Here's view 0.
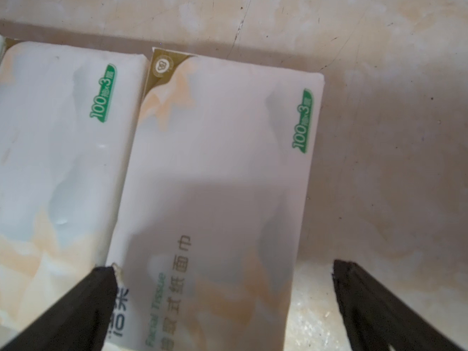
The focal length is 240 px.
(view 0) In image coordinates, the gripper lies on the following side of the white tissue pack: right.
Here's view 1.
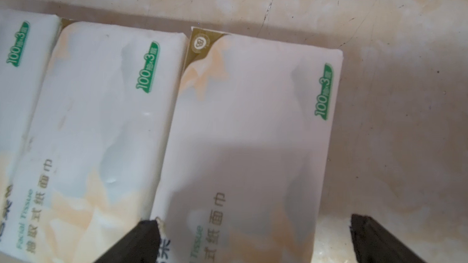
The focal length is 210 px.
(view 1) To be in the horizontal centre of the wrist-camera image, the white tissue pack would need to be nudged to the right.
